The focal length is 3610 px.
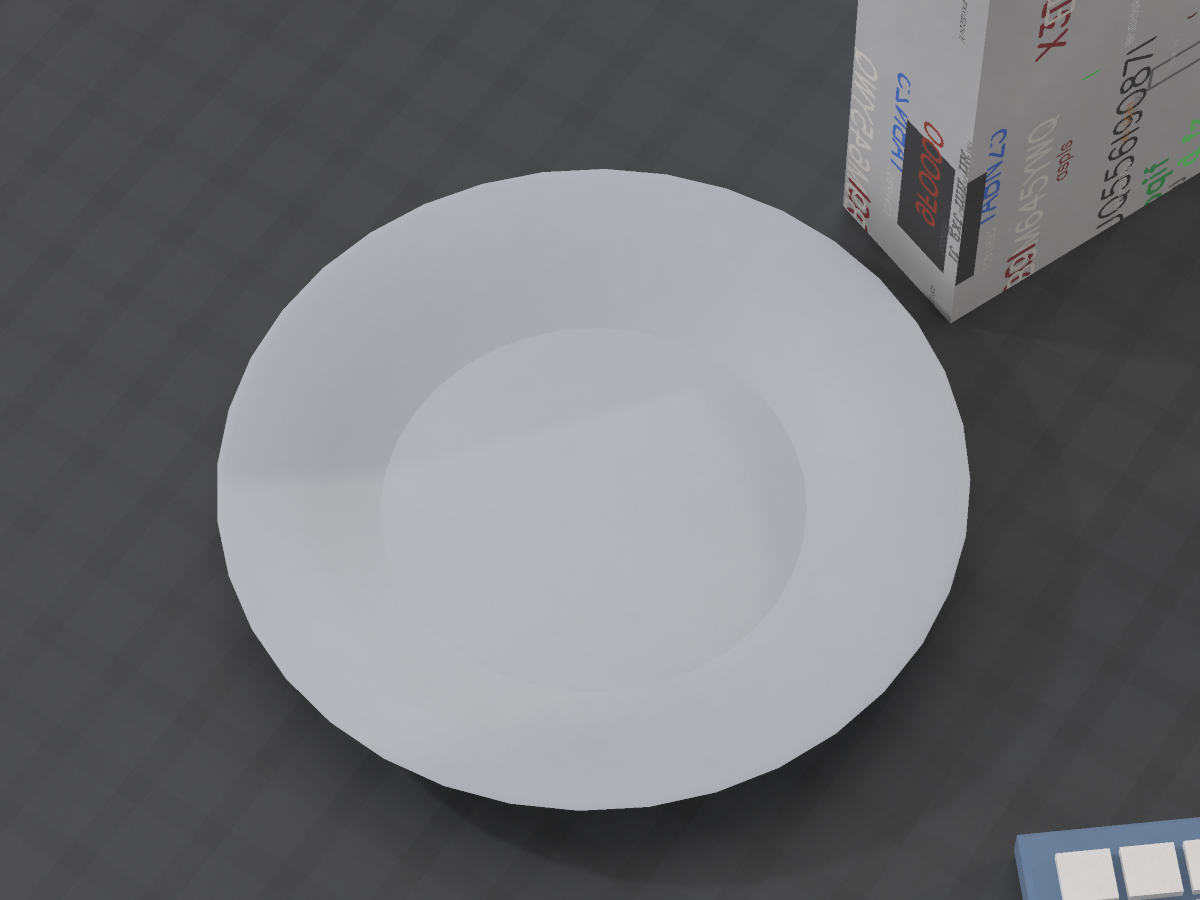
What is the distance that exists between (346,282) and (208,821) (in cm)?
18.7

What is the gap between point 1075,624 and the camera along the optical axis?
1119mm

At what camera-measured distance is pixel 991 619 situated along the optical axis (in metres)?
1.120

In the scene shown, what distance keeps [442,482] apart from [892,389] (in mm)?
146

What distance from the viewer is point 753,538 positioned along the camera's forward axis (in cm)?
113.2

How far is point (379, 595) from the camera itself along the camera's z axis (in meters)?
1.120

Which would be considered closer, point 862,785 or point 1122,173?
point 862,785

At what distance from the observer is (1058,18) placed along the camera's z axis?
1.072 metres

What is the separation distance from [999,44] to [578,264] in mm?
182

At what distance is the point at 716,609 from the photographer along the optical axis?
111.9cm

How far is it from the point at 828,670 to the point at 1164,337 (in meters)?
0.175

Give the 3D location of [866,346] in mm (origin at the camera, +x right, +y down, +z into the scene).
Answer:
(85, -33, 1154)

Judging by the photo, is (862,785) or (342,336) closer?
(862,785)

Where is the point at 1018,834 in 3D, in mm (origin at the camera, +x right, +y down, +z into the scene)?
(125, 115, 1081)

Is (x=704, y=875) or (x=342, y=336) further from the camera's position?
(x=342, y=336)

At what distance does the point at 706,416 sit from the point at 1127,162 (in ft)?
0.526

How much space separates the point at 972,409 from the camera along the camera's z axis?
3.811 ft

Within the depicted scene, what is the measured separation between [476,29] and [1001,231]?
210 millimetres

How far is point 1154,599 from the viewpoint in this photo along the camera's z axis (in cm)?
112.3

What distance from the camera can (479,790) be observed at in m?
1.065

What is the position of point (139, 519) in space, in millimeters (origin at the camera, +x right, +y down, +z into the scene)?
(-146, 22, 1144)
